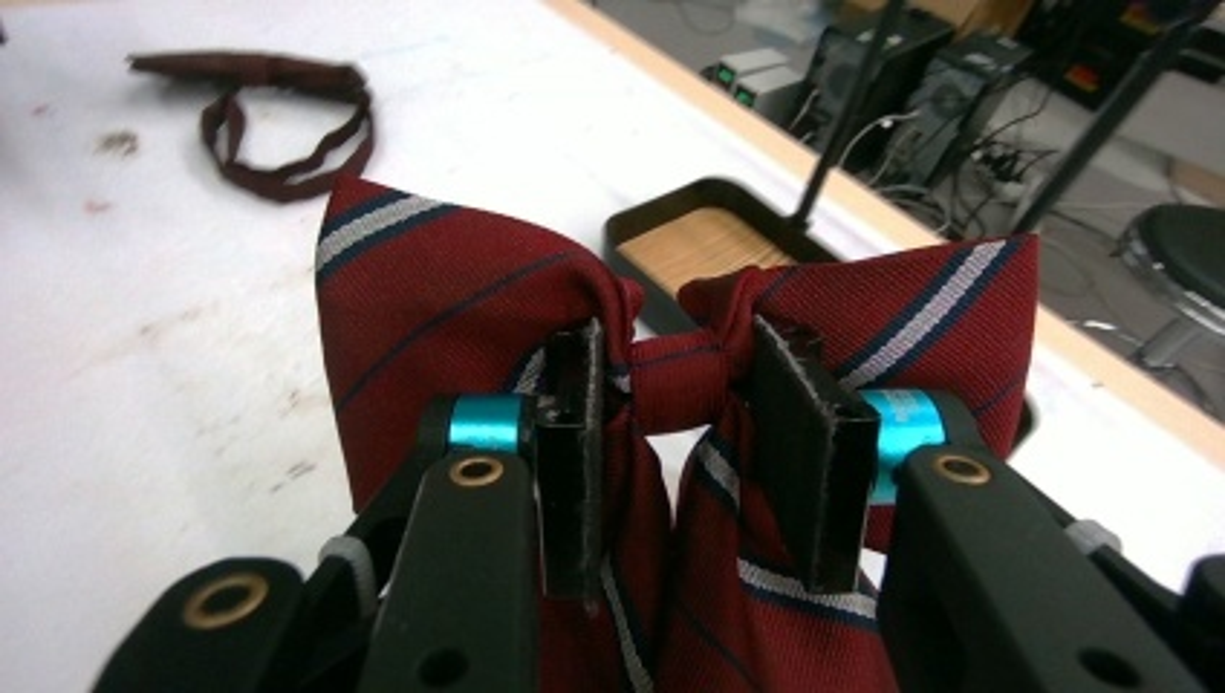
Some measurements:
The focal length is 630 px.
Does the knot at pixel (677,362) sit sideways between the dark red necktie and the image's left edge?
no
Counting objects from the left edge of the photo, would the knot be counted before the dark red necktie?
no
